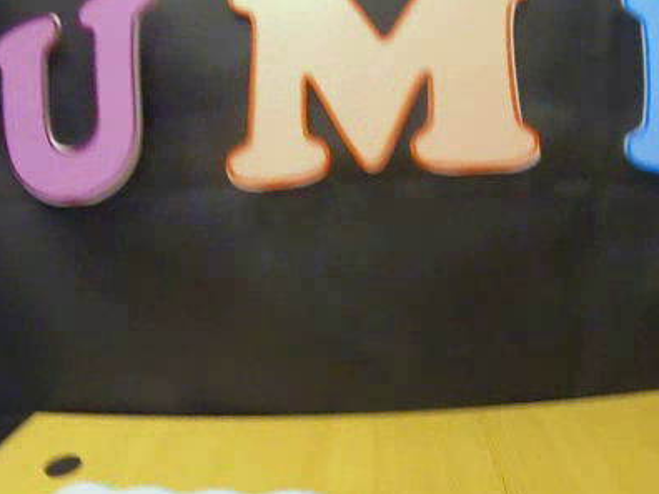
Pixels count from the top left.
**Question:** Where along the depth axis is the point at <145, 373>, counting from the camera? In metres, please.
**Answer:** Approx. 0.671 metres.

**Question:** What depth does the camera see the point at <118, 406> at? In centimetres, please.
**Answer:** Approx. 69.5 centimetres.

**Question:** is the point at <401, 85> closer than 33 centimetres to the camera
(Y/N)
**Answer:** N.

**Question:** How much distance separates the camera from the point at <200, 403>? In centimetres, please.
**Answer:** Approx. 67.7 centimetres.

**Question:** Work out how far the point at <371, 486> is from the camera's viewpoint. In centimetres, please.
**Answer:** Approx. 48.4 centimetres.

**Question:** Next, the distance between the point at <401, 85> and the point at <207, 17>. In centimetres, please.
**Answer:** Approx. 24.2 centimetres.

